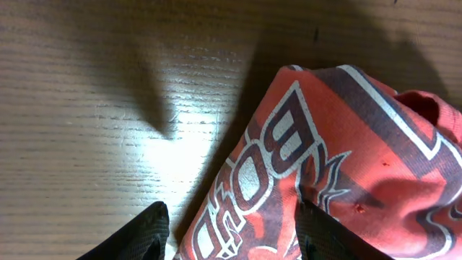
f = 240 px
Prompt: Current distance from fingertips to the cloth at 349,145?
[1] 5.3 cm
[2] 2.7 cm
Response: 1

